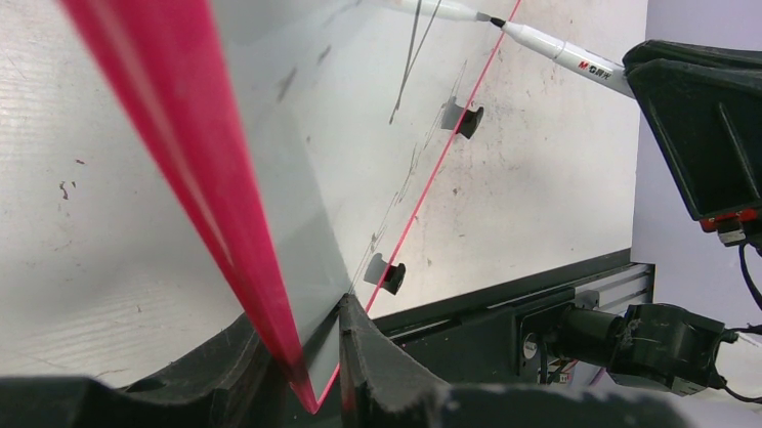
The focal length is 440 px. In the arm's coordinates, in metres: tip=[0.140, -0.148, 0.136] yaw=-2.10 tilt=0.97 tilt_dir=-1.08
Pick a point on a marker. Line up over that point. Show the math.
Marker: pixel (570, 56)
Spot straight below the gripper: (176, 260)
Error right in the picture ≈ 0.134 m
Error up in the picture ≈ 0.103 m
Picture right, in the arm's axes = (cos(yaw), sin(yaw)) = (cos(-2.10), sin(-2.10)) = (-0.505, -0.863)
Picture up, in the arm's axes = (-sin(yaw), cos(yaw)) = (0.863, -0.505)
Move = error right × picture right + error up × picture up = 0.134 × (-0.505, -0.863) + 0.103 × (0.863, -0.505) = (0.021, -0.168) m
Goal = tip + move = (0.140, -0.148) + (0.021, -0.168) = (0.161, -0.316) m
Length of the move = √(0.021² + (-0.168)²) = 0.169 m
Lined up before the move (within 0.02 m)? 0.169 ≥ 0.02, so no
